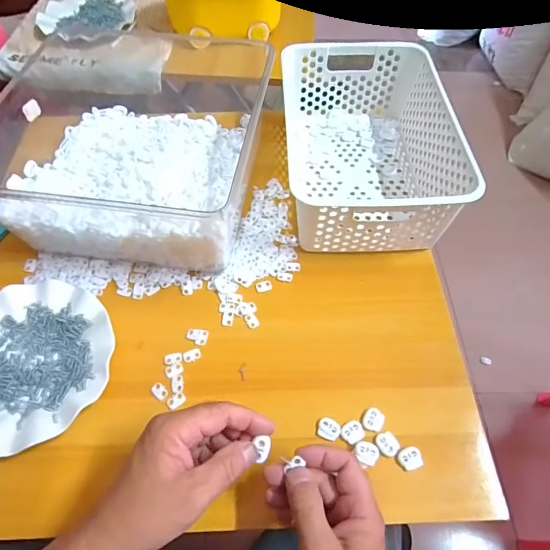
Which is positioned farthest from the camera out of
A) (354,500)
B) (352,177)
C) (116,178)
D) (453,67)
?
(453,67)

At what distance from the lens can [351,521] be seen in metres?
0.294

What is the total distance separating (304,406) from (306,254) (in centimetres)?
18.9

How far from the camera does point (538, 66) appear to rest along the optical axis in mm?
1417

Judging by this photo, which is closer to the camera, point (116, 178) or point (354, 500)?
point (354, 500)

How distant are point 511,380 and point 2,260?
1.004 meters

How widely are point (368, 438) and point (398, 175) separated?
1.216 feet

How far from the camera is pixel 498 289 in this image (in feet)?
3.232

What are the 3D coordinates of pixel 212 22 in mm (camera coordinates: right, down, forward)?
(-114, -463, 740)

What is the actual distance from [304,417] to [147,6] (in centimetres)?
88.1

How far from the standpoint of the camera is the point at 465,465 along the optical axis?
15.66 inches

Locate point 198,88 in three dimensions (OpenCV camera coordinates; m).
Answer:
(-0.178, -0.437, 0.947)

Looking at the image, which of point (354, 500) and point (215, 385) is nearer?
point (354, 500)

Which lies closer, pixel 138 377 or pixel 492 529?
pixel 138 377

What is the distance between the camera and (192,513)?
27.0cm

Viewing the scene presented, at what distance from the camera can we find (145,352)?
0.448 meters

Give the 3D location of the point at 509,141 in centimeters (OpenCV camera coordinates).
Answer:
(80.8, -45.9, 138.6)

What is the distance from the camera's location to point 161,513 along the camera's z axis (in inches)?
10.39

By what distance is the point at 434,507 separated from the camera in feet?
1.268

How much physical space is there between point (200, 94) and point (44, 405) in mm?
774

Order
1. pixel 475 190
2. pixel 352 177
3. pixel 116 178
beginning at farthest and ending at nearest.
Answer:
pixel 352 177
pixel 116 178
pixel 475 190

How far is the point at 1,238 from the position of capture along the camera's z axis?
0.532 m

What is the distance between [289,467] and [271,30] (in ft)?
2.559
